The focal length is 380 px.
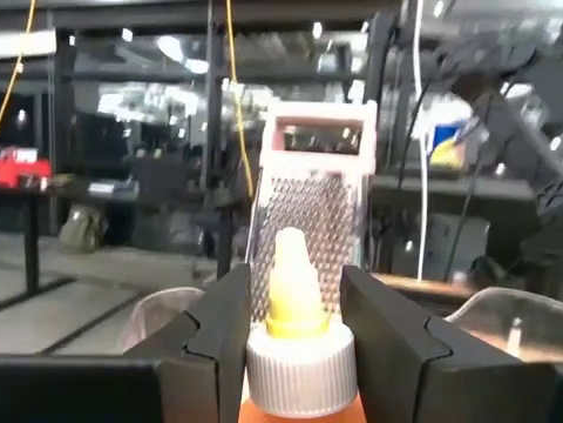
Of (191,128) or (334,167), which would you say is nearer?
(334,167)

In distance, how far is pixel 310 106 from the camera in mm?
393

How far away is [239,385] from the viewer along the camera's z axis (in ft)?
0.271

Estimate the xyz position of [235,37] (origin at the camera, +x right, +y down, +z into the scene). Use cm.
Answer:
(-40.5, -150.4, 326.4)

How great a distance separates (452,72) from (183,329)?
1.786 ft

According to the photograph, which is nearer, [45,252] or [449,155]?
[449,155]

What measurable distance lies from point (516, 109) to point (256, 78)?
9.914 feet

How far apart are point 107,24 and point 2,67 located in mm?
1155

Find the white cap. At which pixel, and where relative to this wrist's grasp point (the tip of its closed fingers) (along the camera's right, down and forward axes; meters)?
(303, 351), offset (0.002, 0.011, -0.026)

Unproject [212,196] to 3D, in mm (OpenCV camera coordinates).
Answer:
(-354, -75, 1932)

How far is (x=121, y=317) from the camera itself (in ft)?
7.341

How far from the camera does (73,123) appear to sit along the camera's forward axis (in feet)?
11.393

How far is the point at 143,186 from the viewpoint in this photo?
1.969 m

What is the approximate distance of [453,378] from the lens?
0.177 feet

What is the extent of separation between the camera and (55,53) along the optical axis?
10.977 feet

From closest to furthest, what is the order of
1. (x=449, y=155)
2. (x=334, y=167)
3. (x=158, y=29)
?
(x=334, y=167), (x=449, y=155), (x=158, y=29)

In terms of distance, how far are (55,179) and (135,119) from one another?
4.752 ft

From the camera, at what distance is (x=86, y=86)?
3.425 m
